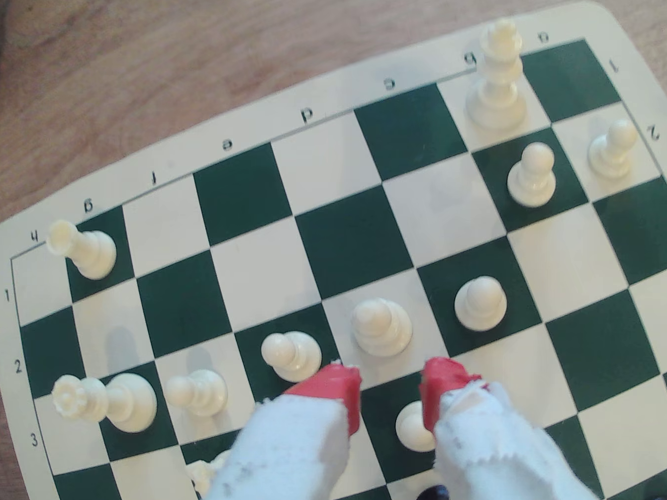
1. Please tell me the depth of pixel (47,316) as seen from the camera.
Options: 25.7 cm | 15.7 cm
25.7 cm
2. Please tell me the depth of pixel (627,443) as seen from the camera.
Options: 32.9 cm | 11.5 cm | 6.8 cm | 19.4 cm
19.4 cm
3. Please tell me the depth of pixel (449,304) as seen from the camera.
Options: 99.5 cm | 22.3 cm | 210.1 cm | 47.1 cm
22.3 cm
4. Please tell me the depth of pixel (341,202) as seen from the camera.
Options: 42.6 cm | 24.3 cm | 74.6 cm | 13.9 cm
24.3 cm
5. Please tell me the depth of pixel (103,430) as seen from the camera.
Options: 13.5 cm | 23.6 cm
23.6 cm
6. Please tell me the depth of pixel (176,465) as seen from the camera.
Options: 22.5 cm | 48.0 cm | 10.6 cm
22.5 cm
